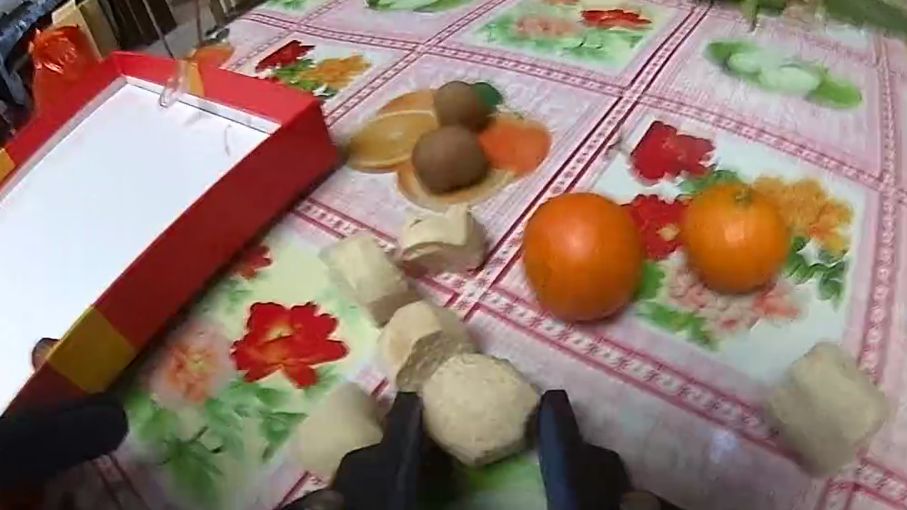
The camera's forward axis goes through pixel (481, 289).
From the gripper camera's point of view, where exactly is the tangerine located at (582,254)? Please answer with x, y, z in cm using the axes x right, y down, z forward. (2.6, -0.6, 12.6)
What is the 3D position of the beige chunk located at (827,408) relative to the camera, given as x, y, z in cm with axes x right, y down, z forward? (8.0, 2.9, 9.5)
